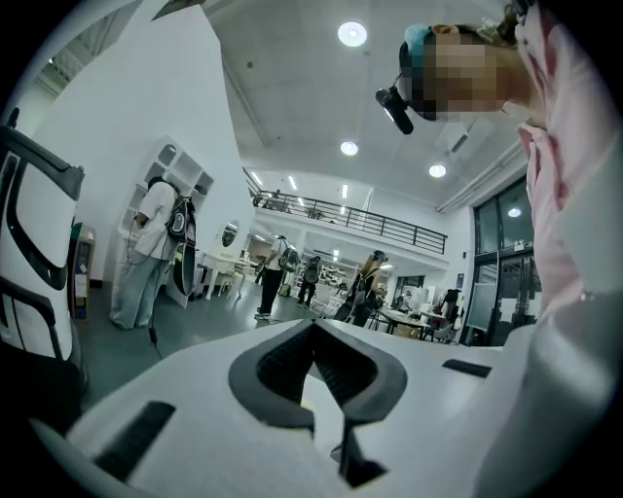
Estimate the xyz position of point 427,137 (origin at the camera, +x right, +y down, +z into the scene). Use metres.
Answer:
(3.726, -3.560, 3.264)

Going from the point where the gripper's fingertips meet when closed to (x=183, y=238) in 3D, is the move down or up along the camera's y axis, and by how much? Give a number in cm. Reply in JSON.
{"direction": "up", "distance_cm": 13.2}

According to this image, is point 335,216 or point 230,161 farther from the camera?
point 335,216

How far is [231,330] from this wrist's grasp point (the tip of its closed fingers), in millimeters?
2039

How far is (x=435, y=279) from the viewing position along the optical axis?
14.916 ft

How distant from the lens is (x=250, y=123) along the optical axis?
444.6 centimetres

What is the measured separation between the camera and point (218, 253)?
257.7 cm

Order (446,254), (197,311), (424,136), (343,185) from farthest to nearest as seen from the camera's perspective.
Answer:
(343,185)
(446,254)
(424,136)
(197,311)

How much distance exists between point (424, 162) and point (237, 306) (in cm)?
712.2

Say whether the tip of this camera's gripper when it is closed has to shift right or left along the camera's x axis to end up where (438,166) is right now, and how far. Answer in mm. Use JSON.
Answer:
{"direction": "right", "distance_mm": 3810}

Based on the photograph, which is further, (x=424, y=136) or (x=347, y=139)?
(x=347, y=139)

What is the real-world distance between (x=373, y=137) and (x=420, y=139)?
62.27 inches

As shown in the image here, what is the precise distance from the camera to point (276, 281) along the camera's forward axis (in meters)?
2.44

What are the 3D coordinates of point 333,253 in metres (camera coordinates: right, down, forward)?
(0.890, 0.189, 5.815)

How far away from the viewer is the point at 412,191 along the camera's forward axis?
493.0 centimetres

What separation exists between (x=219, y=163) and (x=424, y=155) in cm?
609.9

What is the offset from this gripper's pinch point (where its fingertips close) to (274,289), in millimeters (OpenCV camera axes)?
(-646, 649, 2324)

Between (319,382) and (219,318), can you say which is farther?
(219,318)

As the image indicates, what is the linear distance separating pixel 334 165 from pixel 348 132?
53.30 inches

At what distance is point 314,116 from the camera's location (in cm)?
398.7

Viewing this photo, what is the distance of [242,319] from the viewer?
199.5cm

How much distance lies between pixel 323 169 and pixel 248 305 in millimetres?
5369

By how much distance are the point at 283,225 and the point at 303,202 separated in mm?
1413

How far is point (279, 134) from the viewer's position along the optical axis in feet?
16.42

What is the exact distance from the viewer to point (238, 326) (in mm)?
1746

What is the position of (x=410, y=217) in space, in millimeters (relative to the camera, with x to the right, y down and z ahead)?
(3796, -1202, 4943)

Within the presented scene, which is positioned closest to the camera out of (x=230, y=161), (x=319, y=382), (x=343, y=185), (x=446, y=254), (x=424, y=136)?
(x=319, y=382)
